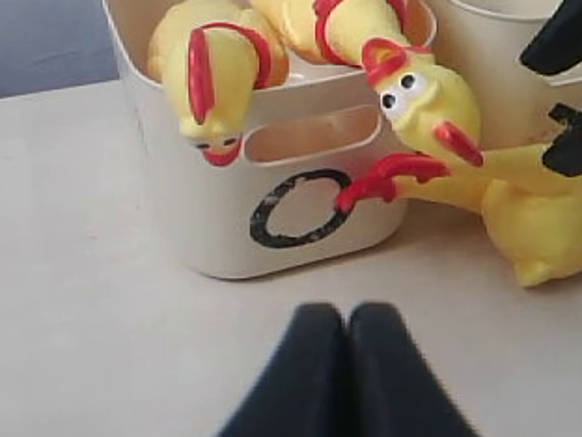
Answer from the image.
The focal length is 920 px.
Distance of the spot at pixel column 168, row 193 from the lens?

54.1 centimetres

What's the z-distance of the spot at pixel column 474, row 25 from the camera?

53.4 centimetres

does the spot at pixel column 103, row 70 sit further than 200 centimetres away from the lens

no

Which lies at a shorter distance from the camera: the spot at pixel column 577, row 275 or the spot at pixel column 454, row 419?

the spot at pixel column 454, row 419

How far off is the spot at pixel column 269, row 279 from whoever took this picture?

57.3 centimetres

